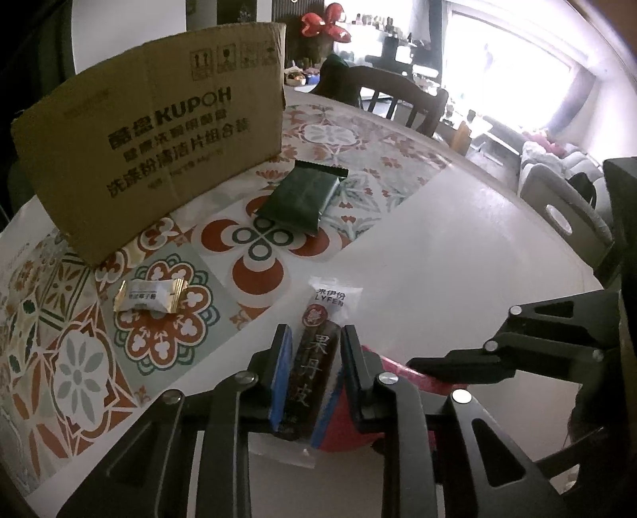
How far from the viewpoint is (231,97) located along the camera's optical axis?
0.501ft

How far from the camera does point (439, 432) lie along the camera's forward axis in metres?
0.060

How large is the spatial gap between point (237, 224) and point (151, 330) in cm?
10.2

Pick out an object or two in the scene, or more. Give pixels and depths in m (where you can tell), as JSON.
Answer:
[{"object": "brown snack bar", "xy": [319, 359], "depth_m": 0.110}, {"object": "red packet", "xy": [422, 385]}, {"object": "small gold-ended candy", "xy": [151, 297], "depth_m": 0.129}, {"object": "patterned mat", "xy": [80, 359]}, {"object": "dark green packet", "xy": [303, 195], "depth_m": 0.190}, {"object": "white table", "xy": [458, 239], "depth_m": 0.191}]

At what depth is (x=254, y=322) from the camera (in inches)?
5.39

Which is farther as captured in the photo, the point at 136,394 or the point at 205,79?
the point at 205,79

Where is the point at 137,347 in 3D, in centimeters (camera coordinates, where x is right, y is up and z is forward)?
(-11.2, -4.8, 11.8)

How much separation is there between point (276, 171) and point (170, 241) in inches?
4.84

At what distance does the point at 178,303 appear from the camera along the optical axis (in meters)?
0.138

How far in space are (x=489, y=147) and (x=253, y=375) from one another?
3722 millimetres

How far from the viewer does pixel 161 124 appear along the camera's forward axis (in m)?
0.126

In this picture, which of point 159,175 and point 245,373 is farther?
point 159,175

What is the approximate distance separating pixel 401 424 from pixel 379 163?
0.263 metres

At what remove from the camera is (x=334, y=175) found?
21.2cm

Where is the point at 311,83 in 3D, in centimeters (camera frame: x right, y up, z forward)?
(-3.5, 175.0, 179.9)

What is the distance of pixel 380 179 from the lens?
0.764 feet

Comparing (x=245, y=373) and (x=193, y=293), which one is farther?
(x=193, y=293)

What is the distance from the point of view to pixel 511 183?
1820 millimetres
